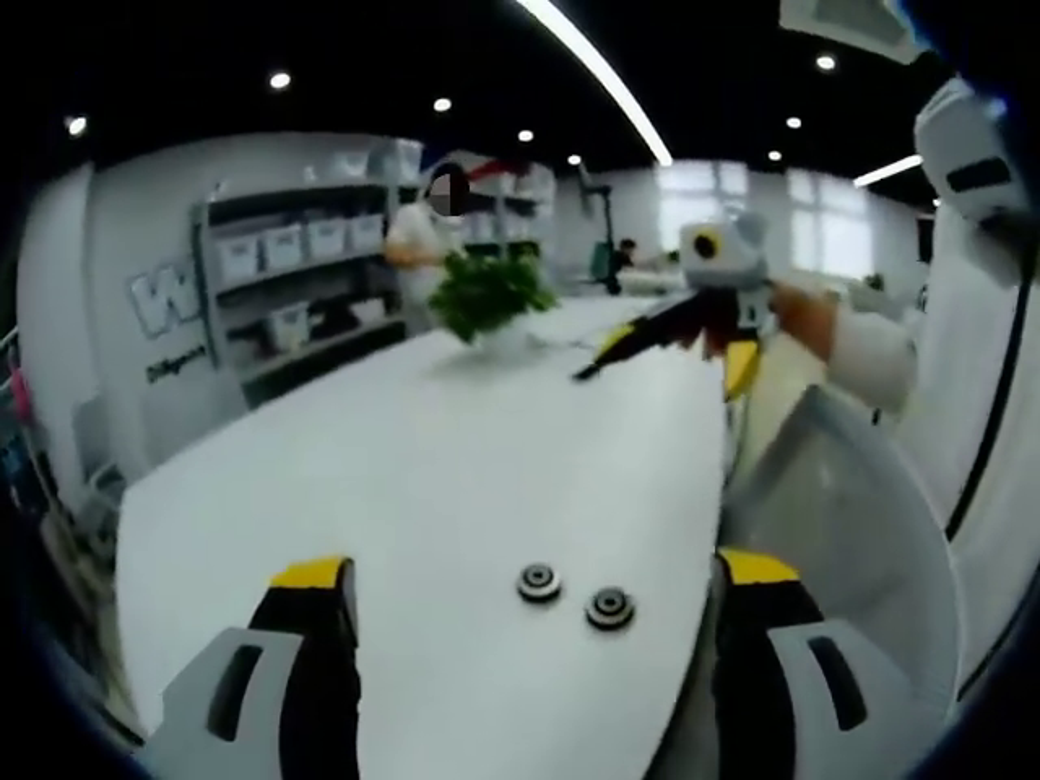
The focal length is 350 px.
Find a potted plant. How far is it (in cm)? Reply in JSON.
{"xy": [481, 296], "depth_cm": 86.0}
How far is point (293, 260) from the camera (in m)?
1.69
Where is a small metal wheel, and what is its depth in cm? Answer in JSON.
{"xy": [540, 585], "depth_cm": 28.9}
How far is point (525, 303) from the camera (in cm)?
88.5
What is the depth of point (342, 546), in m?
0.36
